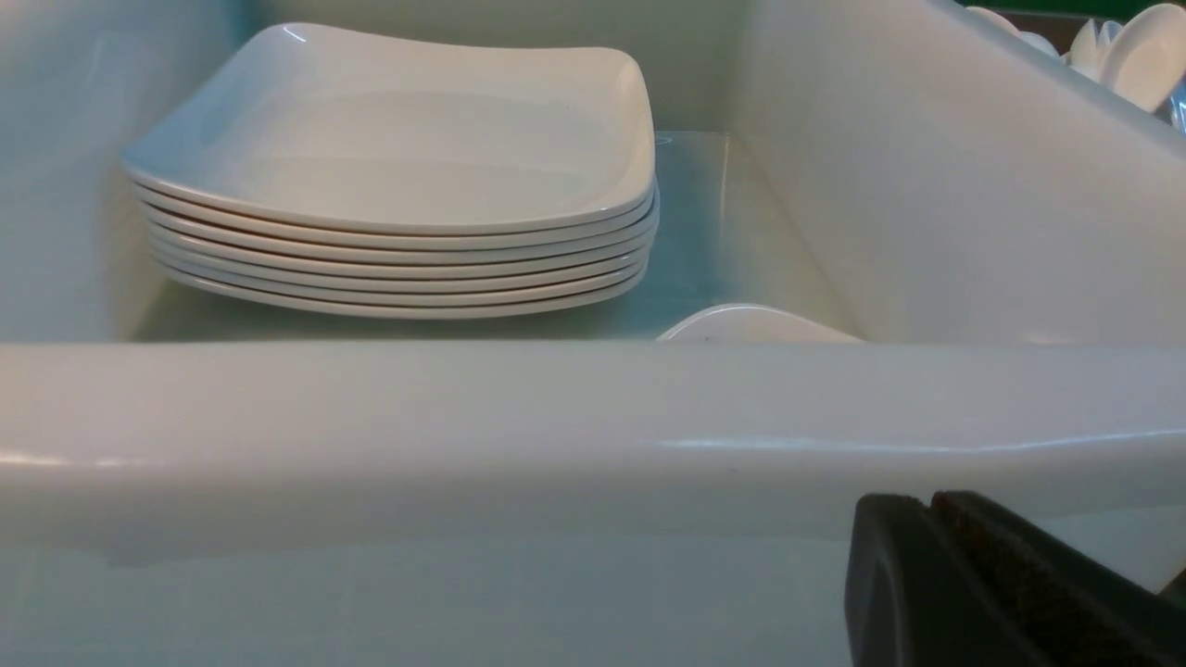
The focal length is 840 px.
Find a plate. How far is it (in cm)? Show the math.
Pixel: (352, 131)
Opposite edges: (169, 114), (654, 154)
Size in pixels = sqrt((654 - 169)**2 + (154 - 114)**2) = 487 px
Actual size ~ 24.1 cm
Depth = focal length * actual size / size in pixels = 840 * 24.1 / 487 = 41.6 cm
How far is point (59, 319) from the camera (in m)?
0.330
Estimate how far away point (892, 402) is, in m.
0.143
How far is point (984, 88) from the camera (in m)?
0.329
